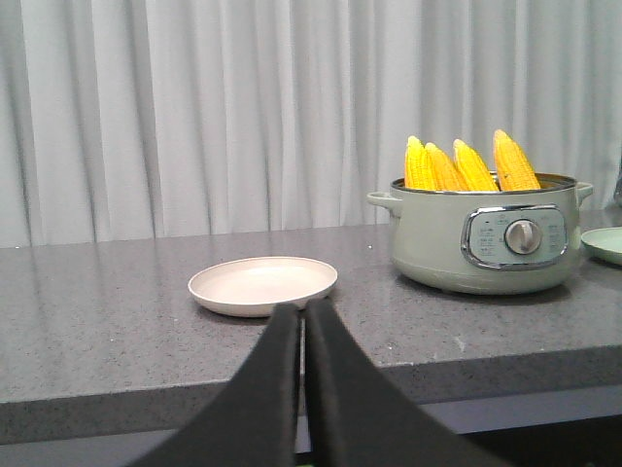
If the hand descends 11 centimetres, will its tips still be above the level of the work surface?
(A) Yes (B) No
(A) Yes
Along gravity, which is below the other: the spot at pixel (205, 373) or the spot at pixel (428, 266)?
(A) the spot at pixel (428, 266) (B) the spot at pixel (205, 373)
(B) the spot at pixel (205, 373)
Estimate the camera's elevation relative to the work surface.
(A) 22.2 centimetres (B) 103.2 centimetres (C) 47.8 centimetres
(A) 22.2 centimetres
